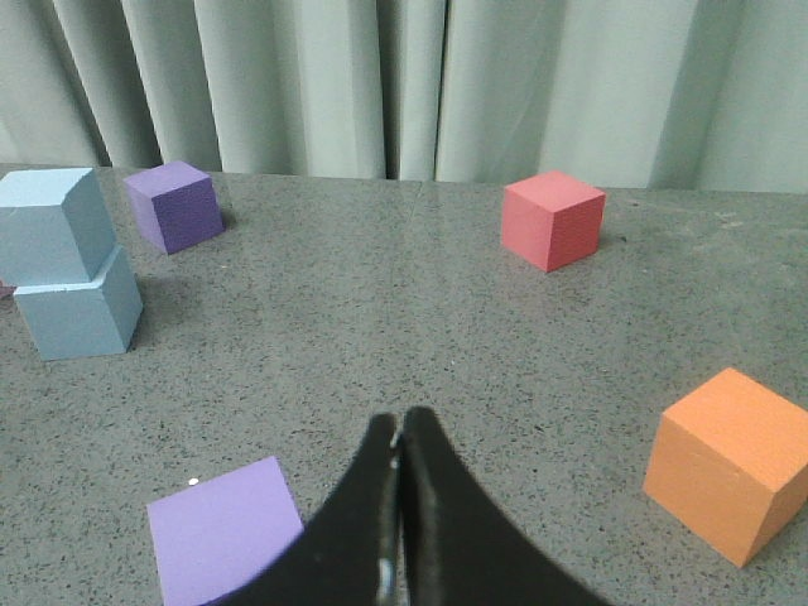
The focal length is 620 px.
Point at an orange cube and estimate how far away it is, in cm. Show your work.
Position in the image: (727, 467)
Endpoints: (670, 408), (798, 509)
Size in the image = √((798 - 670)² + (509 - 408)²) = 163 px
Actual size ≈ 8.4 cm
Depth = focal length · actual size / size in the image = 620 · 8.4 / 163 = 32.0 cm
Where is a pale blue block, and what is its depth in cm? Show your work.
Position in the image: (57, 234)
Endpoints: (54, 169), (59, 283)
Size in the image = √((59 - 54)² + (283 - 169)²) = 114 px
Actual size ≈ 8.1 cm
Depth = focal length · actual size / size in the image = 620 · 8.1 / 114 = 44.1 cm
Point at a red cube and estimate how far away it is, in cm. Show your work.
Position in the image: (551, 208)
Endpoints: (502, 213), (598, 228)
Size in the image = √((598 - 502)² + (228 - 213)²) = 97 px
Actual size ≈ 8.3 cm
Depth = focal length · actual size / size in the image = 620 · 8.3 / 97 = 53.1 cm
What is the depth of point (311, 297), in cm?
51.8
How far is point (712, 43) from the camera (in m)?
0.597
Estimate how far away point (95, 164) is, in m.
0.769
